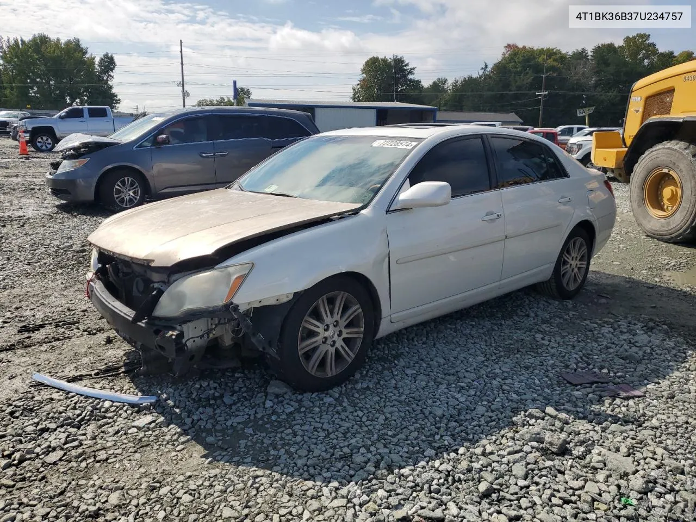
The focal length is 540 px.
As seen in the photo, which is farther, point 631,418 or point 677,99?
point 677,99

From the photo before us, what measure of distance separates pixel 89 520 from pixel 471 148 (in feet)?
12.1

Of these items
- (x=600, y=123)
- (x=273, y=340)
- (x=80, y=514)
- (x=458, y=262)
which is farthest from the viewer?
(x=600, y=123)

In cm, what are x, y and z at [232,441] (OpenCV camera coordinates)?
(-63, 99, 299)

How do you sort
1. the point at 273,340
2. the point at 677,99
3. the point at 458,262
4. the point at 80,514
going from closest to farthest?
the point at 80,514, the point at 273,340, the point at 458,262, the point at 677,99

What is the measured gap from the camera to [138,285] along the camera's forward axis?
3.44 metres

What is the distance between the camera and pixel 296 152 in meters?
4.88

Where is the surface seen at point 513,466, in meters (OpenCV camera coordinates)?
(0.86, 1.07, 2.82)

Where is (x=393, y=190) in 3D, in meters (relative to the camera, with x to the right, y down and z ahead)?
(0.33, -0.50, 3.86)

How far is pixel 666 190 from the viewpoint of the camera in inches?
312

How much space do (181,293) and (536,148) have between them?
3680mm

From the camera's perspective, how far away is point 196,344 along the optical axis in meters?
3.05

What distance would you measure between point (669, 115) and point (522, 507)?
7469 mm

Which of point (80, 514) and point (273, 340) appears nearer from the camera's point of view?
point (80, 514)

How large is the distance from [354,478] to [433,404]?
89cm

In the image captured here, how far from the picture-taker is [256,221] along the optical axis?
3506mm

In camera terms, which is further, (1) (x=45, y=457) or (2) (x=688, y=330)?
(2) (x=688, y=330)

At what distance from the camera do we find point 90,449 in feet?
9.43

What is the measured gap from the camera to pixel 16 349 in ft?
13.2

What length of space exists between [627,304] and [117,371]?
474cm

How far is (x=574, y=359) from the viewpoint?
13.6ft

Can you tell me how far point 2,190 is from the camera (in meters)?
11.6

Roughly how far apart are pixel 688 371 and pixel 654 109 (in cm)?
598
